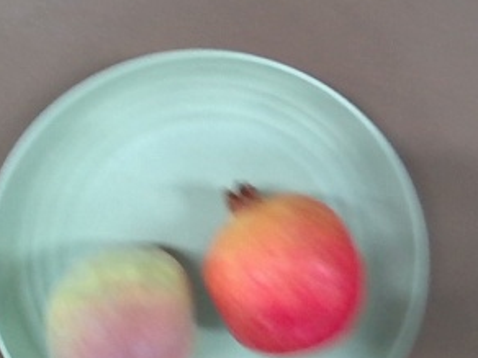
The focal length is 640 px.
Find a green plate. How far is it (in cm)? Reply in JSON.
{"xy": [130, 159], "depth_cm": 33.4}
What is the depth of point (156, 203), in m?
0.340
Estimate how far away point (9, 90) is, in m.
0.327
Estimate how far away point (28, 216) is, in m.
0.327
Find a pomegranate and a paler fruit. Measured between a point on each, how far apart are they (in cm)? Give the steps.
Pomegranate: pixel (282, 264), depth ~ 28.0 cm
Paler fruit: pixel (118, 326), depth ~ 28.6 cm
Difference across the image ~ 7.9 cm
Depth difference = 28.6 - 28.0 = 0.6 cm
Straight-line distance = sqrt(difference across the image**2 + depth difference**2) = sqrt(7.9**2 + 0.6**2) = 7.9 cm
